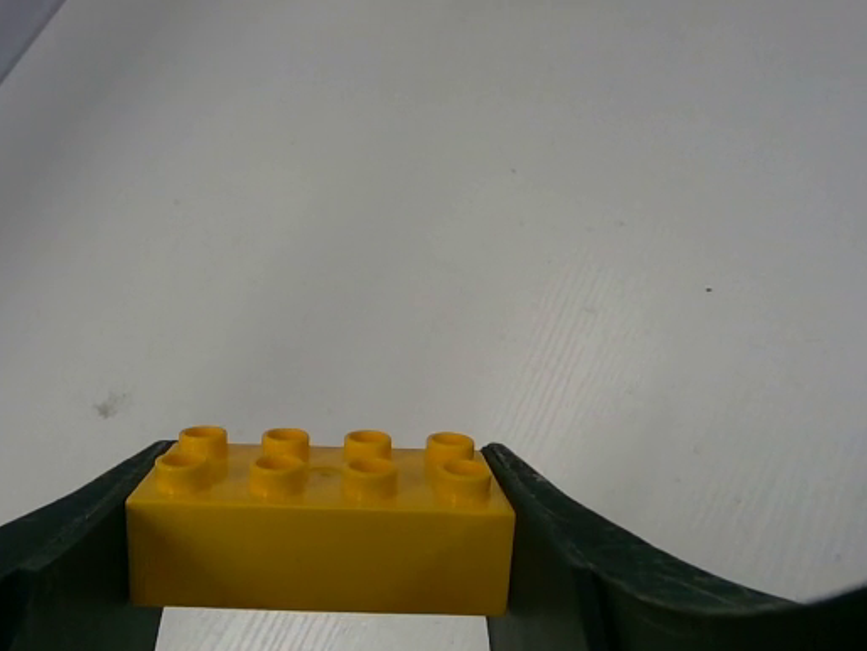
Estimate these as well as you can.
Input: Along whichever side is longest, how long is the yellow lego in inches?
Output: Probably 2.5 in.
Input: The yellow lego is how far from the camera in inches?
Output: Estimated at 4.2 in.
